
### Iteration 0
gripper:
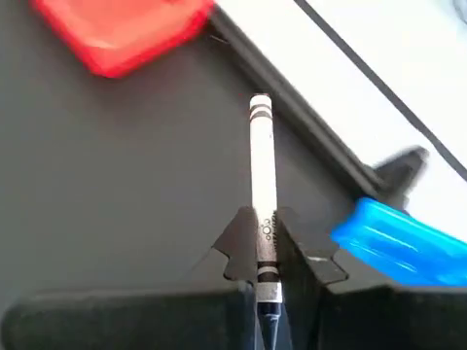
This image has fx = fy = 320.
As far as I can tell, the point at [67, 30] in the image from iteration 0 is 217 millimetres from the camera.

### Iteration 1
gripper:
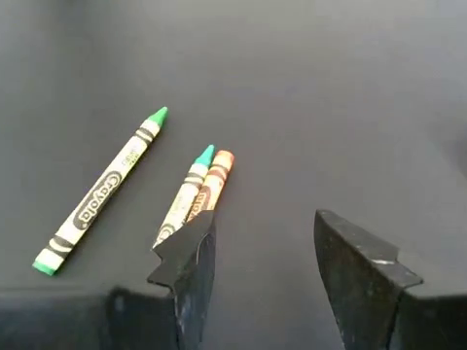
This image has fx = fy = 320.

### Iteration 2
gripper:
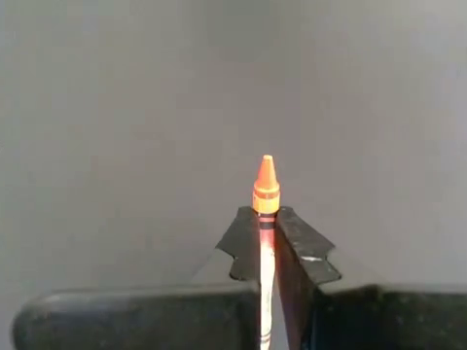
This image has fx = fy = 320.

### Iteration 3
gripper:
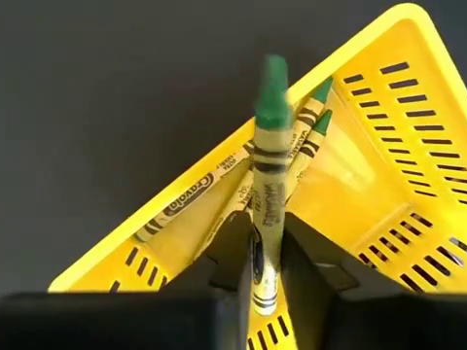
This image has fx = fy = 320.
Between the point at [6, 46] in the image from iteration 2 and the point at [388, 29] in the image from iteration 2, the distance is 272 millimetres.
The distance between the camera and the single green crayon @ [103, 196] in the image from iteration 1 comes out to 134 millimetres.
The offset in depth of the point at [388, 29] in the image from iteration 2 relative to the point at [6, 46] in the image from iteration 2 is 62 millimetres.
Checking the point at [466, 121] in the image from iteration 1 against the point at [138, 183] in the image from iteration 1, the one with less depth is the point at [138, 183] in the image from iteration 1.
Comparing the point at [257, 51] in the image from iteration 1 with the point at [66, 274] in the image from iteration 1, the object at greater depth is the point at [257, 51] in the image from iteration 1.
